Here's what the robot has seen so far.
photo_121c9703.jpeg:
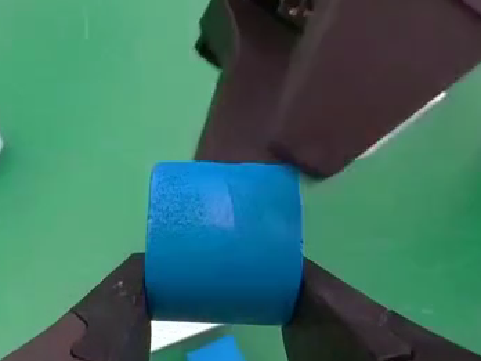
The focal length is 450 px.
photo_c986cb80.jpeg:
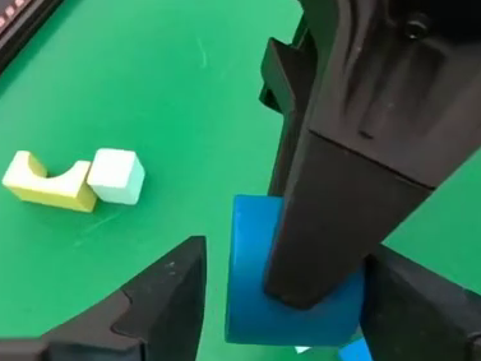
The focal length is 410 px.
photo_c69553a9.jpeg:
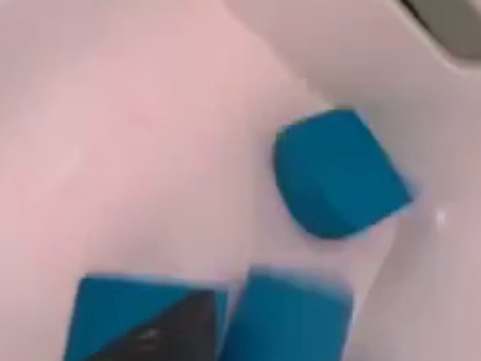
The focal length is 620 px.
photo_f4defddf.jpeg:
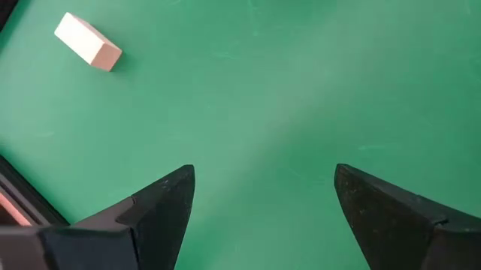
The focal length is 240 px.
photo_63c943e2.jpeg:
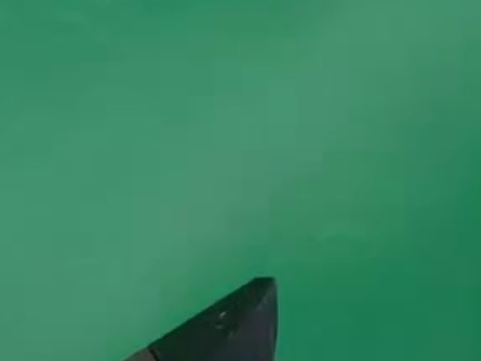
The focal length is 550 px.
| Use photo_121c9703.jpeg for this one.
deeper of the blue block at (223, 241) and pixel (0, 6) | pixel (0, 6) |
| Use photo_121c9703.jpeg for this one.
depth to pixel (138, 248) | 28.0 cm |
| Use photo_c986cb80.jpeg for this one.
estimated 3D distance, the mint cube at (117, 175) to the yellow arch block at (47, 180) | 5.0 cm |
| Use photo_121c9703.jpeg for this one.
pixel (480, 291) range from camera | 32.3 cm |
